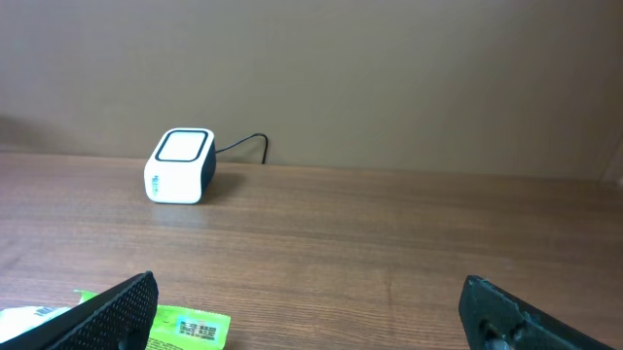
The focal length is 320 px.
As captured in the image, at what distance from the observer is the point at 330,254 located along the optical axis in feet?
1.284

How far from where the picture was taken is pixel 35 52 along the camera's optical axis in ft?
1.901

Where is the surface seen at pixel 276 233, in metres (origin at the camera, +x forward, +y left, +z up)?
(0.427, 0.043, -0.081)

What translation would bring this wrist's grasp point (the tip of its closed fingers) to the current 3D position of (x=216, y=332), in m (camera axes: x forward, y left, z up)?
(0.169, 0.077, -0.098)

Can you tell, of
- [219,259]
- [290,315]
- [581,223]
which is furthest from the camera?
[581,223]

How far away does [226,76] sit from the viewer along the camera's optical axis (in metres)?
0.574

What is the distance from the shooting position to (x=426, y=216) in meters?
0.475

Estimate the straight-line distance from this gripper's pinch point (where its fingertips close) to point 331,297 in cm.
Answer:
25.3

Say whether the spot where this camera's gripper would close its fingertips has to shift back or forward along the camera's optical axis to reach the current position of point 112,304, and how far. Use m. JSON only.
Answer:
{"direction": "back", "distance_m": 0.021}

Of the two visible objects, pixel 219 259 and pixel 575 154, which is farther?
pixel 575 154

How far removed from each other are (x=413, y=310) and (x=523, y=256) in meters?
0.186

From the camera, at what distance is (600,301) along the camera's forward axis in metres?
0.330

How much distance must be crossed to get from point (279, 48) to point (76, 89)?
40.8cm

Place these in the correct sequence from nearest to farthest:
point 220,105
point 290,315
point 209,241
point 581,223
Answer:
point 290,315 → point 209,241 → point 581,223 → point 220,105

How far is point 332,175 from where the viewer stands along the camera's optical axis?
596mm

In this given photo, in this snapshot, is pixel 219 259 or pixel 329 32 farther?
pixel 329 32

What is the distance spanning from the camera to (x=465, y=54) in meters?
0.527

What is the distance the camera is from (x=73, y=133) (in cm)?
64.8

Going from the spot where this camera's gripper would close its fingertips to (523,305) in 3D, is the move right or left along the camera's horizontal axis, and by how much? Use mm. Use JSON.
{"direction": "right", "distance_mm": 49}

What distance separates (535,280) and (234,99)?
531 mm

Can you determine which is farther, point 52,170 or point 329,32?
point 52,170

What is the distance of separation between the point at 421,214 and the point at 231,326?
317 mm

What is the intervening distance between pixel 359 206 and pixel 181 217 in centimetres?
26.9

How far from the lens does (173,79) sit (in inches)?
22.96

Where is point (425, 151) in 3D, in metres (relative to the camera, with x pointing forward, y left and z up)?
(0.607, -0.226, 0.044)

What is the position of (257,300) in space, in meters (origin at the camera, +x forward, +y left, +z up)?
(0.324, 0.053, -0.131)

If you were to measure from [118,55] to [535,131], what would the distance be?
30.61 inches
